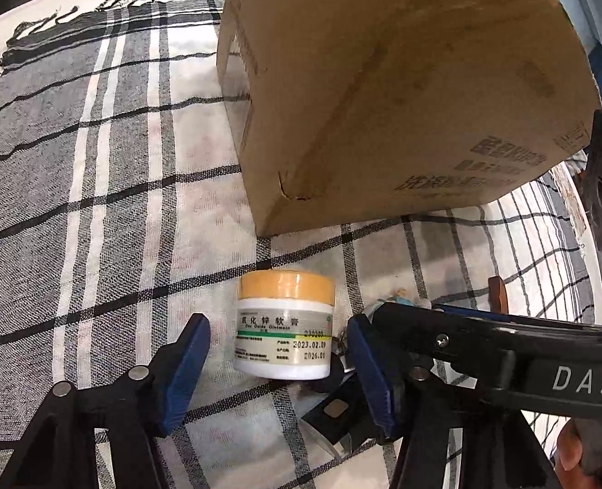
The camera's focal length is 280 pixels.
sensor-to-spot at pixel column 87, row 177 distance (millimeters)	117
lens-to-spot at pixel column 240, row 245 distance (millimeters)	137
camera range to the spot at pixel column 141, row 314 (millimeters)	110
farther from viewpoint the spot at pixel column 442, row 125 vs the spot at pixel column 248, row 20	spot at pixel column 248, row 20
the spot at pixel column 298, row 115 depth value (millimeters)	74
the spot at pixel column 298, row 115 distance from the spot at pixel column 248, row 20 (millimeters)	67
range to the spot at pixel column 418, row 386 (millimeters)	69
